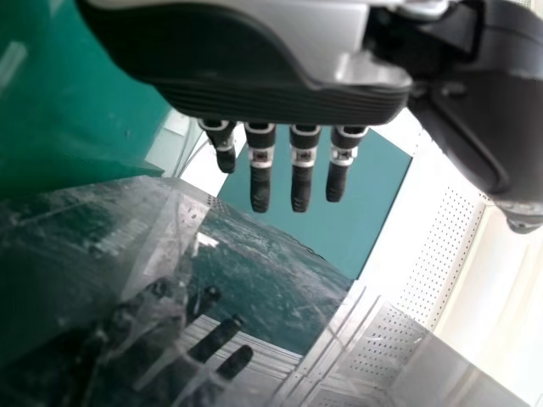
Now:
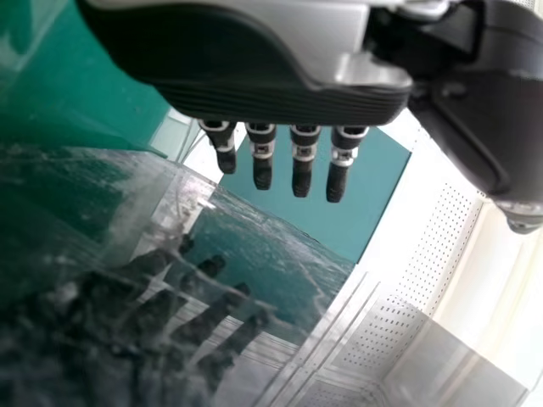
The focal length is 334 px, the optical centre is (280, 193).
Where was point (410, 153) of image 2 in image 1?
[411, 158]
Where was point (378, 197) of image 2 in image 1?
[380, 204]
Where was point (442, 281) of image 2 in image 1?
[446, 287]
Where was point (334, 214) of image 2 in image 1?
[336, 224]
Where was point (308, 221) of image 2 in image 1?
[309, 232]
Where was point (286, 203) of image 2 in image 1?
[286, 213]
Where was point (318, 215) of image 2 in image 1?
[320, 225]
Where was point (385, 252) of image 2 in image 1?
[388, 259]
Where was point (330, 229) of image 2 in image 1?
[332, 239]
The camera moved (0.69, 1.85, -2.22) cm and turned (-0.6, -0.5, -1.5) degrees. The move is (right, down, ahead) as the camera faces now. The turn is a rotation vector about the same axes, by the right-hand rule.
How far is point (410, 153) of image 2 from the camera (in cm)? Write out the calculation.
Match in image 1: (411, 158)
Lens distortion: too large to triangulate
Depth ≈ 93.9 cm
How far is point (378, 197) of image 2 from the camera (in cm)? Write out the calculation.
Match in image 1: (380, 204)
Lens distortion: small
Without the rotation = (380, 204) rotated by (0.6, 0.5, 1.5) degrees = (383, 203)
Shift in y = 203 - 197 = 6 px, too small to triangulate
Depth ≈ 91.8 cm
